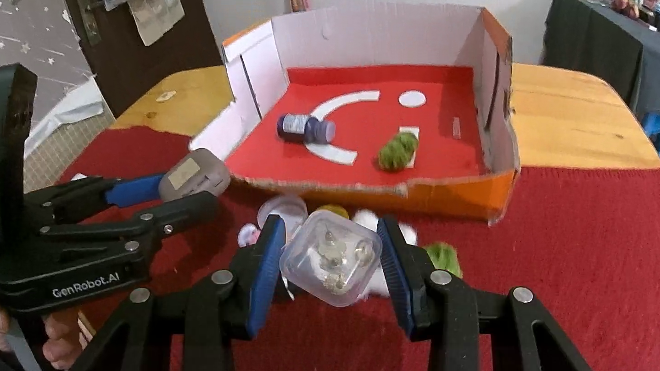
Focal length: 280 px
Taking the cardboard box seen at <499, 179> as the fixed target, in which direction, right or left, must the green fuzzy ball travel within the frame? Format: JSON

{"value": "right"}

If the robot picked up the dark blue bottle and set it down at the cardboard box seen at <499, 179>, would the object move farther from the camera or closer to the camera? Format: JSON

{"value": "closer"}

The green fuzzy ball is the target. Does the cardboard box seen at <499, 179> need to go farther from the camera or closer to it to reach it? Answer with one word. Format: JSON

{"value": "farther"}

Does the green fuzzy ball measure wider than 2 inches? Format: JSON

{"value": false}

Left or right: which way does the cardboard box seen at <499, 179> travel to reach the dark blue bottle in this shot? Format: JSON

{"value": "left"}

